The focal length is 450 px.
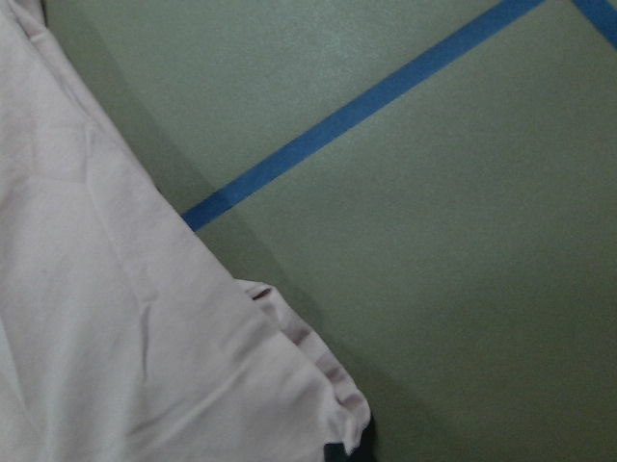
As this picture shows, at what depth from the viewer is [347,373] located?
167 mm

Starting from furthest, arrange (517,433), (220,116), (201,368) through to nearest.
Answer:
(220,116)
(201,368)
(517,433)

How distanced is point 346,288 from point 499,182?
0.231ft

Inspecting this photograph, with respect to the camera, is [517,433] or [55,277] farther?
[55,277]

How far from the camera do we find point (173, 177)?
19.7 centimetres

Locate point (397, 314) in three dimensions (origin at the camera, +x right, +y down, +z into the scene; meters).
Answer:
(0.033, 0.032, 0.167)

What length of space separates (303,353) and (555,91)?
0.455ft

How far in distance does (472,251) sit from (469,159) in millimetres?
36

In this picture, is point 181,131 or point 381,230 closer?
point 381,230

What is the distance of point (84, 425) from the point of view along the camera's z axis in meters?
0.181

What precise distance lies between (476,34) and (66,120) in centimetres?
18.4

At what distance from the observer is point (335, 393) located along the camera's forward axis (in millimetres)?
165

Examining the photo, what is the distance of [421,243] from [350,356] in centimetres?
5.1

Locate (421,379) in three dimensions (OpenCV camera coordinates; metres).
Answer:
(0.040, 0.054, 0.161)

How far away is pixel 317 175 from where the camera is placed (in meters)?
0.183

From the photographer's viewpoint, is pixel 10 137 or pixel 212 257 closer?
pixel 212 257

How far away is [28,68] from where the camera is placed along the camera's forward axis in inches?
8.49

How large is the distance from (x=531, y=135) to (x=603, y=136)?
25 mm

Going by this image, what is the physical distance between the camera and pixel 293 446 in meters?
0.165

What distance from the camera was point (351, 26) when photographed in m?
0.193

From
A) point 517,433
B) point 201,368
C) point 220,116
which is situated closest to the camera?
point 517,433

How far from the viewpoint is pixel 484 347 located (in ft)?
0.521

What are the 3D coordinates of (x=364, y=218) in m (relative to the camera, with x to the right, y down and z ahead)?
(0.022, -0.004, 0.176)
